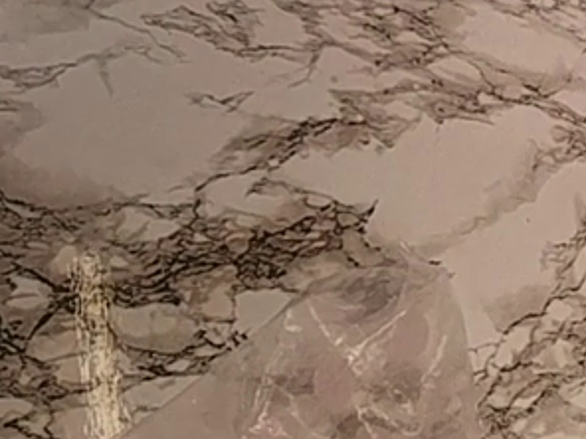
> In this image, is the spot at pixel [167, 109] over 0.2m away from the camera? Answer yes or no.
yes
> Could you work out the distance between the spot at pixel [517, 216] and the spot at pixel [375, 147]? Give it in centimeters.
approx. 10.4cm
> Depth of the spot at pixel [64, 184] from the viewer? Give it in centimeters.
approx. 29.8cm
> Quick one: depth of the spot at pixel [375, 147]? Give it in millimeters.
approx. 377mm
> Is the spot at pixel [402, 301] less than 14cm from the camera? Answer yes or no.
no
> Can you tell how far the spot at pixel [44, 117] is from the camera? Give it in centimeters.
approx. 30.7cm
